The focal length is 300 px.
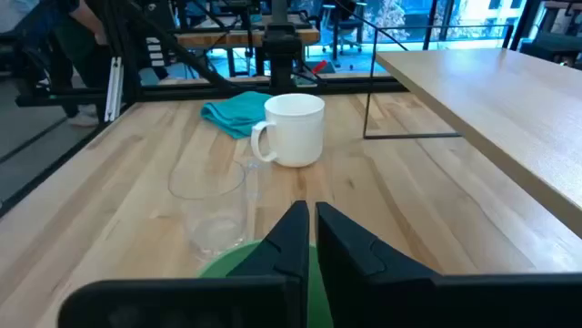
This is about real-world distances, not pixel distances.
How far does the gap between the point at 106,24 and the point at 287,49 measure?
1.276 ft

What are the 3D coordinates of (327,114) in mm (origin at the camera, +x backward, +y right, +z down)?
(-623, 82, -103)

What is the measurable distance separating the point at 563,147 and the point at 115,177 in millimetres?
502

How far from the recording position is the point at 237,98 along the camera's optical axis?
0.664 meters

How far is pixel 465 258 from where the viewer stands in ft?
0.971

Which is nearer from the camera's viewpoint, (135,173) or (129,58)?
(135,173)

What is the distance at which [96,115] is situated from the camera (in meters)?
0.735

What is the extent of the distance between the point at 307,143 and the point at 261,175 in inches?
3.23

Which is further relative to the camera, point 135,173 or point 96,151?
point 96,151

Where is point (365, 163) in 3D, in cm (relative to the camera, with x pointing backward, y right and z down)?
(-45.3, 11.7, 0.0)

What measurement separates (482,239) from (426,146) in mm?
211

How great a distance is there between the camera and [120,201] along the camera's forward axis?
15.31 inches

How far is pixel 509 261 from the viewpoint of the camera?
0.951 feet

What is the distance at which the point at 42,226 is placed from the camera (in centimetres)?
35.1

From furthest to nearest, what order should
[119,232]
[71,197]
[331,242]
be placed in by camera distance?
[71,197] > [119,232] > [331,242]

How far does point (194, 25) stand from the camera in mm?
1900

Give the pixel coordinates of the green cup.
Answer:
(231, 267)

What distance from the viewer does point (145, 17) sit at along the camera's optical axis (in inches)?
25.23
